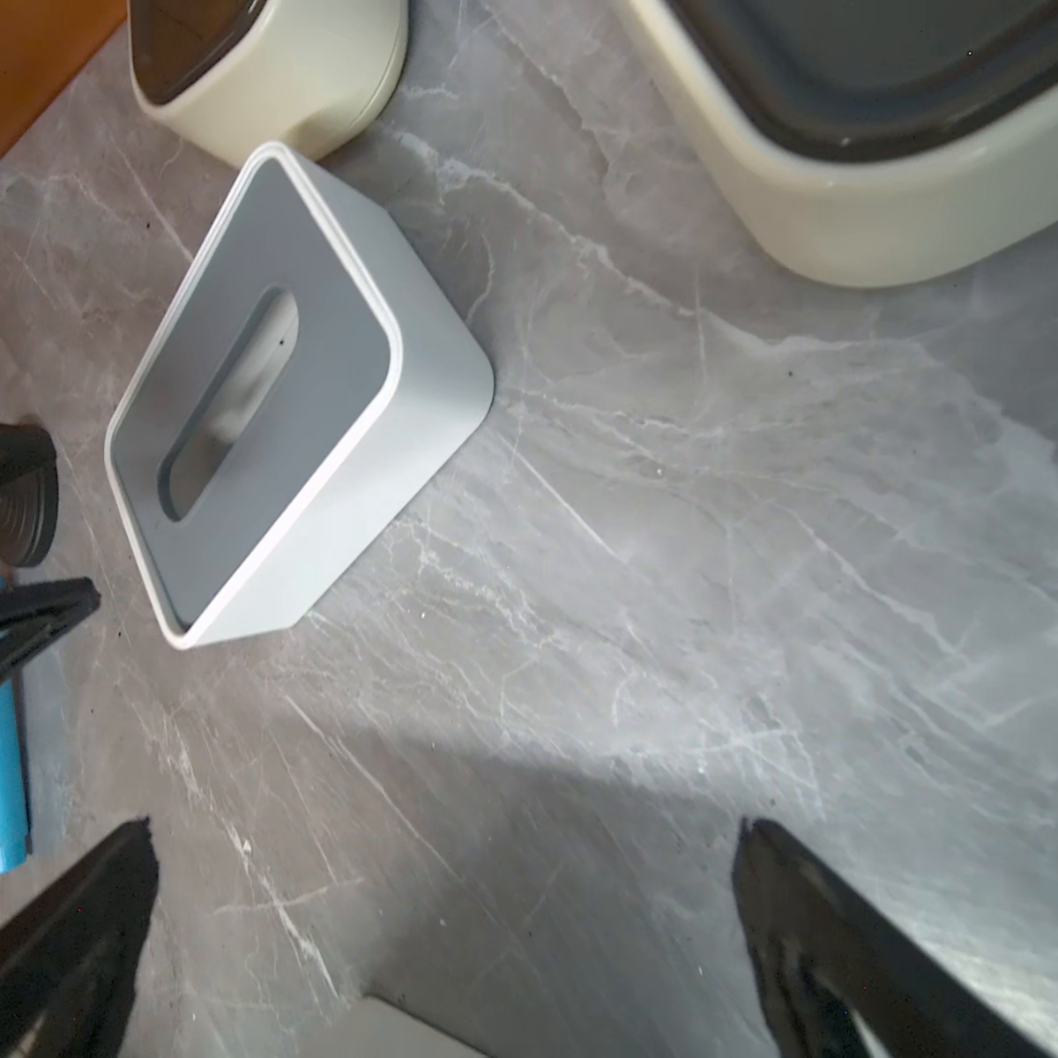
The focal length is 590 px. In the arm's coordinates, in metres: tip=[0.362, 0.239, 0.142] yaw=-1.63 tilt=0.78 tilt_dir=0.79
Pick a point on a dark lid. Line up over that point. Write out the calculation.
Dark lid: pixel (855, 78)
Spot straight below the gripper: (678, 689)
Error right in the image ~ 0.052 m
Error up in the image ~ 0.129 m
Image right, in the arm's axes = (cos(yaw), sin(yaw)) = (cos(-1.63), sin(-1.63)) = (-0.059, -0.998)
Image up, in the arm's axes = (-sin(yaw), cos(yaw)) = (0.998, -0.059)
Move = error right * image right + error up * image up = 0.052 * (-0.059, -0.998) + 0.129 * (0.998, -0.059) = (0.126, -0.060) m
Goal = tip + move = (0.362, 0.239) + (0.126, -0.060) = (0.488, 0.179) m
Distance to move = sqrt(0.126**2 + (-0.060)**2) = 0.140 m
Lined up before the move (within 0.02 m)? 0.140 >= 0.02, so no
